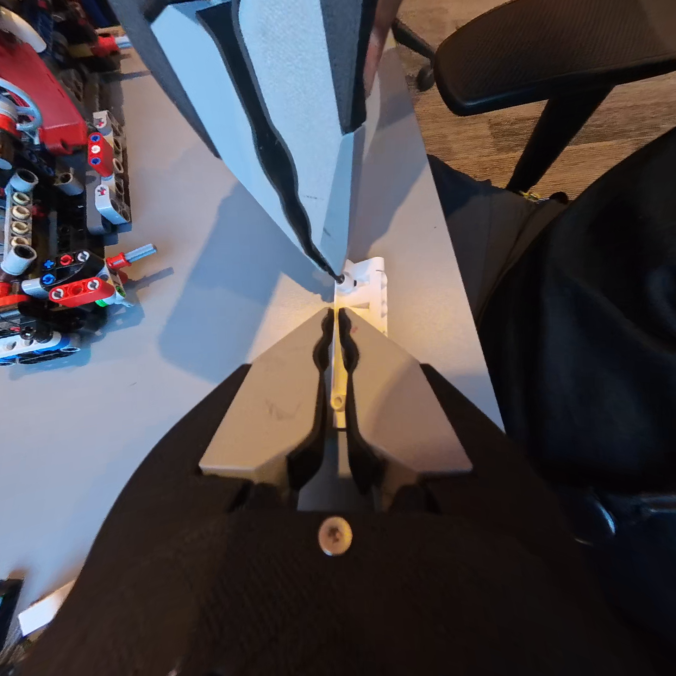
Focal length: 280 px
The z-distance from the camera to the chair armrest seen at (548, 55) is 22.5 cm.
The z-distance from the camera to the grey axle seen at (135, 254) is 14.5 cm.
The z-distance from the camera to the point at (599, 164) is 99.8 cm.
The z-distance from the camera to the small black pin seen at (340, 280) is 15.3 cm.
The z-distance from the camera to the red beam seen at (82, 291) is 12.9 cm.
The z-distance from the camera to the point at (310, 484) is 13.6 cm.
